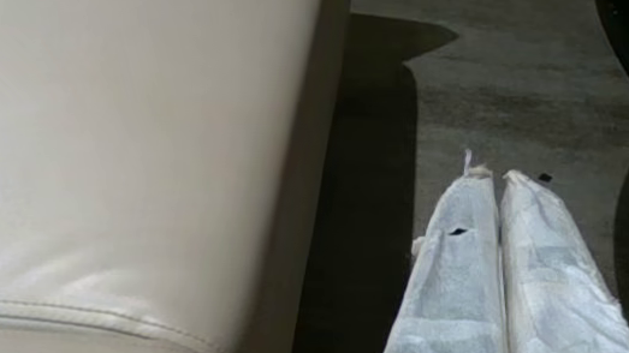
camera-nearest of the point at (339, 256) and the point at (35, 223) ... The point at (35, 223).
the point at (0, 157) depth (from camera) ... 47.7 centimetres.
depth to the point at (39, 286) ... 41.0 centimetres.
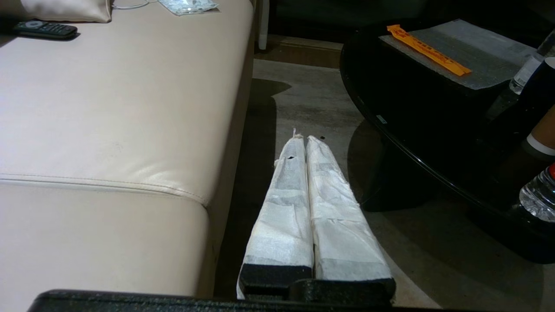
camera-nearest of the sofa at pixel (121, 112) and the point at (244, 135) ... The sofa at pixel (121, 112).
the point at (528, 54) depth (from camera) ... 83.7 centimetres.
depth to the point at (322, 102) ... 131.0 centimetres.
